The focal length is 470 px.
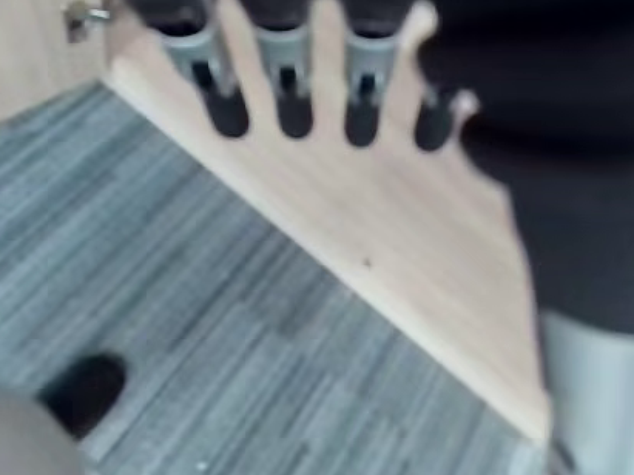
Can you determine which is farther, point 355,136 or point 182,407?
point 182,407

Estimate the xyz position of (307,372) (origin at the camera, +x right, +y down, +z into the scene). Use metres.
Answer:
(-0.012, 0.183, 0.640)

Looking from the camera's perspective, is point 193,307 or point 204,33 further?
point 193,307

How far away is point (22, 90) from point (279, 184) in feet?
0.947

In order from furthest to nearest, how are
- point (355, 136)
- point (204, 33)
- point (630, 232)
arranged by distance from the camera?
point (355, 136)
point (204, 33)
point (630, 232)

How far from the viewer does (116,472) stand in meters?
0.541

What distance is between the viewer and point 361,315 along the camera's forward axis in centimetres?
68.7

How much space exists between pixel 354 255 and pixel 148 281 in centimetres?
26.1

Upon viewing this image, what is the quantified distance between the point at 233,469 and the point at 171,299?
220mm

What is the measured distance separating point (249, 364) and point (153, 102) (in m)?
0.354

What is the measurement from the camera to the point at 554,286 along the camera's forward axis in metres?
0.058

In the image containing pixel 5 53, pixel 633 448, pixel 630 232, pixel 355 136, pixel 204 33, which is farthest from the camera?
pixel 5 53

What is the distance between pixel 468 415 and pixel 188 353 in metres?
0.433

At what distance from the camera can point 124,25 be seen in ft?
1.719

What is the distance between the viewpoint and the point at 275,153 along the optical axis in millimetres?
620

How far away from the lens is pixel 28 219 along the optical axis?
1.847 feet

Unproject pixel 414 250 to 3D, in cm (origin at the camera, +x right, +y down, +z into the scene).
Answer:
(14.1, 1.8, 66.3)

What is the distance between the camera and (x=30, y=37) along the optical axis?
440 mm

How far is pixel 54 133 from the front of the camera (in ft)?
1.941

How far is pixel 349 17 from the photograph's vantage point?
0.085 m

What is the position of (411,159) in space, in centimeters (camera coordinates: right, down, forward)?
(14.3, -12.0, 69.3)

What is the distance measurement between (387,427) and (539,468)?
0.294 meters

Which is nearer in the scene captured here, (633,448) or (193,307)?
(633,448)
